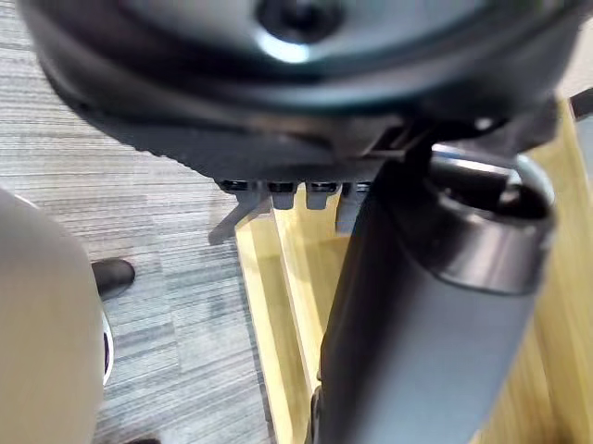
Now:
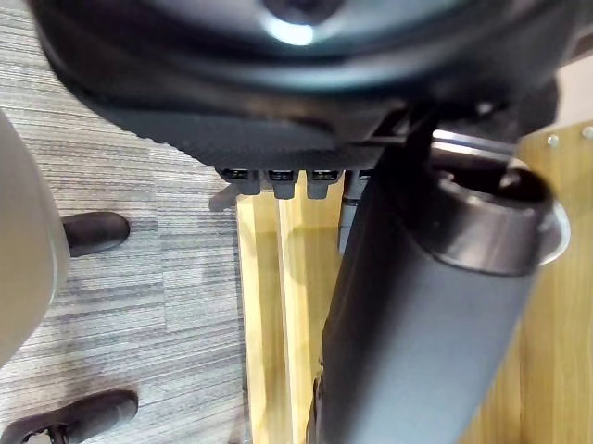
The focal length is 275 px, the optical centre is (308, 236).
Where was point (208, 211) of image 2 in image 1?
[208, 245]
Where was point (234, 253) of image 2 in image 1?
[239, 283]
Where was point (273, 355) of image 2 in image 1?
[292, 378]
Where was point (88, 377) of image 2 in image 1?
[109, 431]
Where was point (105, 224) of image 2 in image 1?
[112, 271]
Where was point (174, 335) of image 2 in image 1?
[190, 374]
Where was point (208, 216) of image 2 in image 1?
[209, 251]
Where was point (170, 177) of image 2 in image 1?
[169, 218]
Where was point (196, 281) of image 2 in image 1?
[205, 316]
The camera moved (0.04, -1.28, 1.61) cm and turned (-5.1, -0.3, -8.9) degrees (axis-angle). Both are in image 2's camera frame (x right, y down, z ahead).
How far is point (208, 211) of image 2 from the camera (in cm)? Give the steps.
In image 1: (208, 245)
Lens distortion: small
Without the rotation = (208, 245) rotated by (5.1, 0.3, 8.9) degrees = (211, 205)
Parallax in y = 205 − 211 = -6 px, too small to triangulate
Depth by eye ≈ 54.6 cm
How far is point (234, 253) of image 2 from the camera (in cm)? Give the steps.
In image 1: (239, 283)
Lens distortion: small
Without the rotation = (239, 283) rotated by (5.1, 0.3, 8.9) degrees = (237, 247)
Parallax in y = 247 − 253 = -6 px, too small to triangulate
Depth by eye ≈ 57.5 cm
